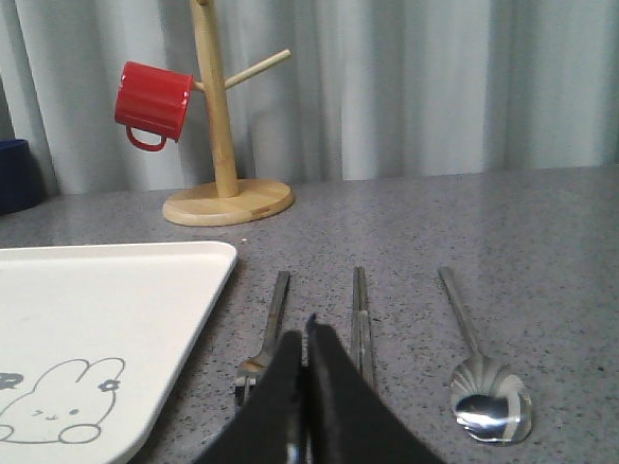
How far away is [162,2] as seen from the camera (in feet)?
1.982

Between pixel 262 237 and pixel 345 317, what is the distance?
0.562ft

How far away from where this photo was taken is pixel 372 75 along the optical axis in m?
0.621

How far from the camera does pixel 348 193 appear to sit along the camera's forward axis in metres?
0.614

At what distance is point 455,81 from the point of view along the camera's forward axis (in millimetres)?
626

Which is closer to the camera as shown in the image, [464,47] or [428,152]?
[464,47]

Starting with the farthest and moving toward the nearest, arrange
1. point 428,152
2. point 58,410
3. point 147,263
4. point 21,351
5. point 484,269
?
point 428,152 > point 147,263 > point 484,269 > point 21,351 > point 58,410

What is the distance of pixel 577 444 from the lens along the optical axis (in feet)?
0.772

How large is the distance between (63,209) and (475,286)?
492 millimetres

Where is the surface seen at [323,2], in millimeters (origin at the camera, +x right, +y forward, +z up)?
(17, 609, 268)

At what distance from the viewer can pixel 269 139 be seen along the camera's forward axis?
0.661 meters

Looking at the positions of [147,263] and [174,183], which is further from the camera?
[174,183]

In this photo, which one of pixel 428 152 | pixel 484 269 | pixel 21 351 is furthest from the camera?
pixel 428 152

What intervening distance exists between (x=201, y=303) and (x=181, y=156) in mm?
349

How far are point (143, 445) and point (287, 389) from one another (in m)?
0.195

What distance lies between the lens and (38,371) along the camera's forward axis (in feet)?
1.018

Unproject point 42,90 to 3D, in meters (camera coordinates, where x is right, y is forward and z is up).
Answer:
(-0.339, 0.659, 0.180)

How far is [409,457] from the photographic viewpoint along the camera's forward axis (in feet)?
0.221

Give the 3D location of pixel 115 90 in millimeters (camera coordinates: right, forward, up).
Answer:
(-250, 666, 182)

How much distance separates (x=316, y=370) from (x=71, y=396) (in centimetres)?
24.2

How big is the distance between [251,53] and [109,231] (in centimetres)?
26.9

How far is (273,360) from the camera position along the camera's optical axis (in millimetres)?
97

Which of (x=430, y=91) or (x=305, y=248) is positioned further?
(x=430, y=91)
